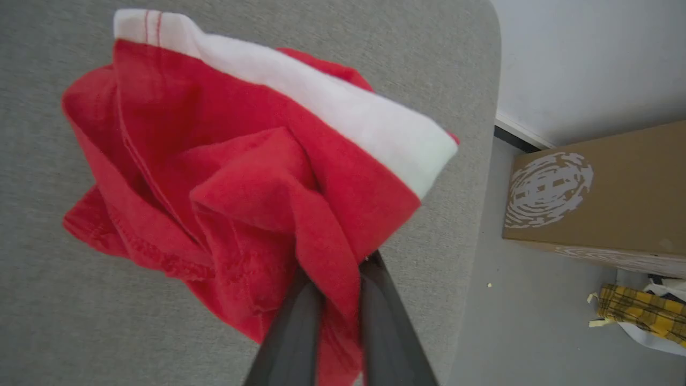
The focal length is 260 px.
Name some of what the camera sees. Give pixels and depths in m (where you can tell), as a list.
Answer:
- yellow checked cloth (643,311)
- brown cardboard box (622,203): 0.497 m
- grey floor (514,332): 0.715 m

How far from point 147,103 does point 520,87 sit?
0.69 meters

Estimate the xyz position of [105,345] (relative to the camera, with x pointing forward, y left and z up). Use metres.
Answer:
(0.151, 0.141, -0.091)

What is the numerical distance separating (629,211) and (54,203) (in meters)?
0.80

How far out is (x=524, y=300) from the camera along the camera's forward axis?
734mm

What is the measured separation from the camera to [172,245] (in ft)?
0.39

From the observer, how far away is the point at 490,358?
684mm

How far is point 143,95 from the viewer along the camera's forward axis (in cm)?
11.3

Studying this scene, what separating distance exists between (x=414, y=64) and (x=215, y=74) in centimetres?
19.4

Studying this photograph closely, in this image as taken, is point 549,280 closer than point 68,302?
No

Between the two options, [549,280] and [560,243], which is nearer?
[560,243]

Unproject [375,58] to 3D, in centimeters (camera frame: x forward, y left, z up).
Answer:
(22.9, -3.0, 11.8)

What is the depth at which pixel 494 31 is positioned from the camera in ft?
1.08

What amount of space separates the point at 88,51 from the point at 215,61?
4.39 inches

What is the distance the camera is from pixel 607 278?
859 mm

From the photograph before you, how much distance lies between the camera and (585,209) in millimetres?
553

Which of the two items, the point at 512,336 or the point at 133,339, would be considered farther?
the point at 512,336

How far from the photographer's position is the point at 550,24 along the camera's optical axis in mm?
409
